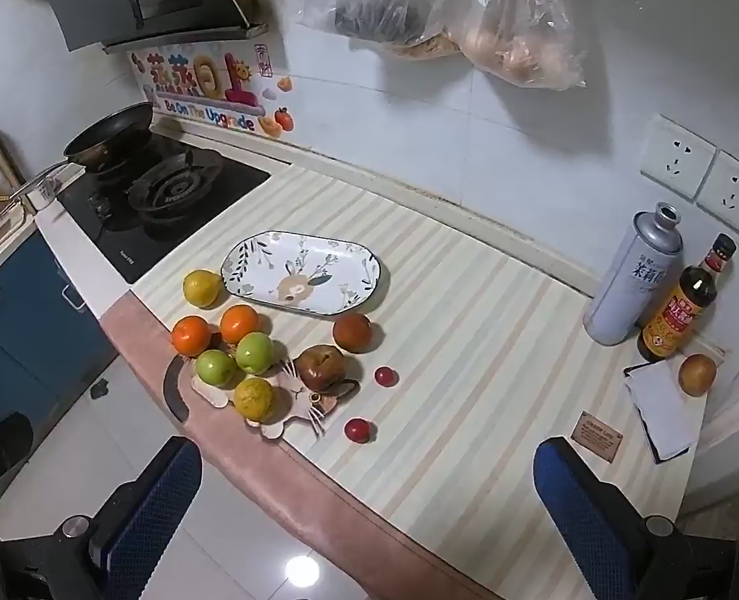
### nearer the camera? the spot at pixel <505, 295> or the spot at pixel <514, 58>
the spot at pixel <514, 58>

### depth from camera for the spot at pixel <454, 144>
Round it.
62 cm

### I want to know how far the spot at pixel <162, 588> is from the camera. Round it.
94 cm

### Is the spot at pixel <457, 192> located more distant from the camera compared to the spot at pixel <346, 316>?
yes

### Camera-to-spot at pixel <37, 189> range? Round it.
93 cm

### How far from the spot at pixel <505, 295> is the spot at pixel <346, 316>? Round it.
26 cm

